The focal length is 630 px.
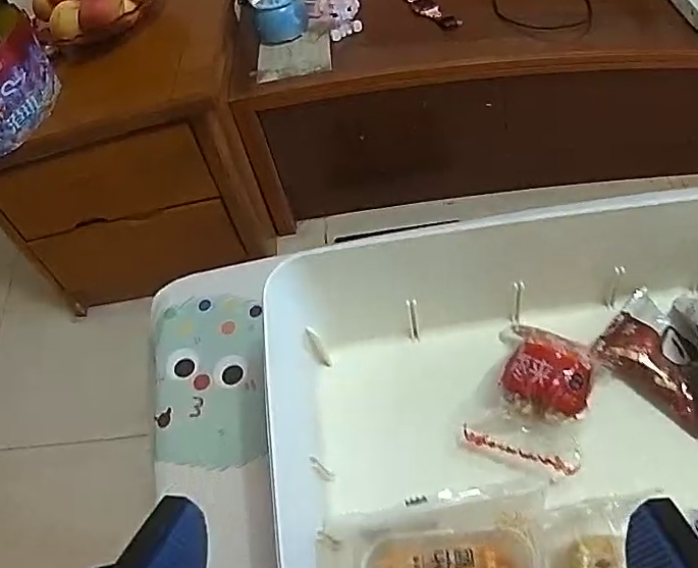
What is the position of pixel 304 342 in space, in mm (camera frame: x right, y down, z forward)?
(-24, 30, 329)

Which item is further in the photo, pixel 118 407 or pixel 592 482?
pixel 118 407

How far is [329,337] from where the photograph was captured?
0.346 m

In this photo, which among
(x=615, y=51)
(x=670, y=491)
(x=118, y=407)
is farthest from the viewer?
(x=118, y=407)

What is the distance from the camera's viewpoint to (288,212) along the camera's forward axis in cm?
125.9

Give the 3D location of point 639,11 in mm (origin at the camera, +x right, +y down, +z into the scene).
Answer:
(531, -529, 1015)

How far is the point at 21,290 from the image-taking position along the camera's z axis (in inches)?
53.18

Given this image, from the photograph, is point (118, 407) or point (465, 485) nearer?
point (465, 485)

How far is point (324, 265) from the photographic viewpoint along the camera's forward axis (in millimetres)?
304

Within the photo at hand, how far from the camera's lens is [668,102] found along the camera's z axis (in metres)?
1.045

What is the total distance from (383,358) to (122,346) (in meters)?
0.982

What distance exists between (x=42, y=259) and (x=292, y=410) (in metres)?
0.998

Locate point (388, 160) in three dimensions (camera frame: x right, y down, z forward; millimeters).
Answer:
(73, -235, 1177)

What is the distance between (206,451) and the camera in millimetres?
344

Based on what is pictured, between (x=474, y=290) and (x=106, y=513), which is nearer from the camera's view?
(x=474, y=290)

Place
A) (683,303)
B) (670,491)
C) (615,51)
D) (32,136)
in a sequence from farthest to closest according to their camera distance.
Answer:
(615,51) → (32,136) → (683,303) → (670,491)

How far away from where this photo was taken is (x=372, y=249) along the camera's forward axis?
0.983 ft

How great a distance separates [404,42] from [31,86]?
2.015 ft

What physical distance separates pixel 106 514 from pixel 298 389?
0.893m

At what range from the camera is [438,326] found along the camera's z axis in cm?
35.2

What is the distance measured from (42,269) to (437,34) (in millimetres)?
857

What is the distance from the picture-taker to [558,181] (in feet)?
4.064

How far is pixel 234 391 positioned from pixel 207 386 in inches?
0.74
